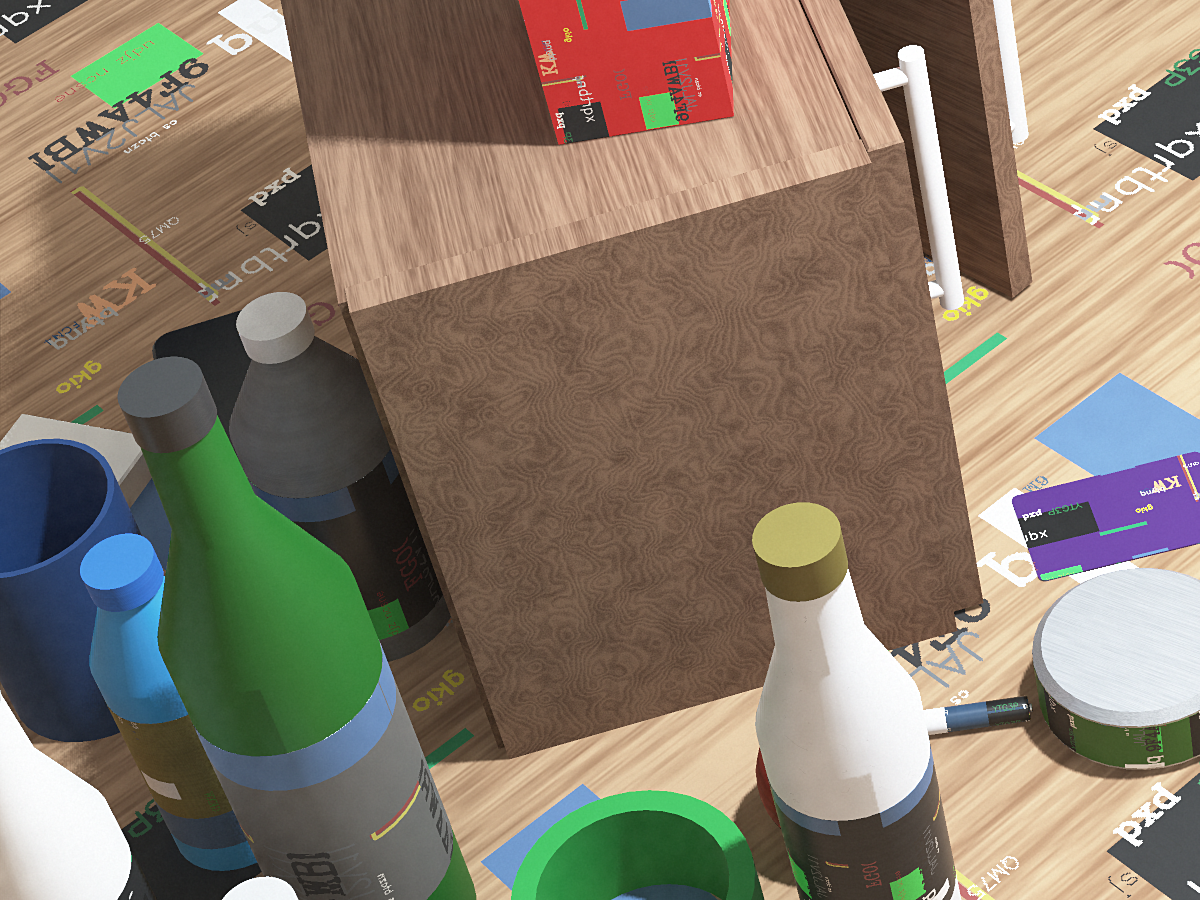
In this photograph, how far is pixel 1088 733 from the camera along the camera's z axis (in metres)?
1.145

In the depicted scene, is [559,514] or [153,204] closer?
[559,514]

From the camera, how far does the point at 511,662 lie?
1.190 m

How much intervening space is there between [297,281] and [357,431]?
1.006ft

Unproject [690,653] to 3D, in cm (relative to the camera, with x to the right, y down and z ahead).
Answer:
(3.8, 8.5, 120.6)

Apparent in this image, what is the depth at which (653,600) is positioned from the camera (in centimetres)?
118.1

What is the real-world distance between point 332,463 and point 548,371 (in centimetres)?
14.9

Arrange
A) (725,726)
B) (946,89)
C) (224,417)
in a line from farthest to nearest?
(224,417) > (946,89) > (725,726)

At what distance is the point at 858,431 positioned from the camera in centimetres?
114.0

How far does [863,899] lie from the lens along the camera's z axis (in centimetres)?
105.1

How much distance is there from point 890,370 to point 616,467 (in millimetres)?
114

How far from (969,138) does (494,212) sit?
317mm

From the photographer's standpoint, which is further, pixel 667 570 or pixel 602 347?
pixel 667 570

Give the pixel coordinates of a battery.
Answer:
(977, 715)

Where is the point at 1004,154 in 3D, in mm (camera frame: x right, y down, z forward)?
(185, -135, 1314)

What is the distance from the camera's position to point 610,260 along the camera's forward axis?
1.061 m

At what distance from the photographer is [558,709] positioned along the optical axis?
121.3cm

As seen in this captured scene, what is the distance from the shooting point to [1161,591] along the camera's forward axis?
117.2 centimetres
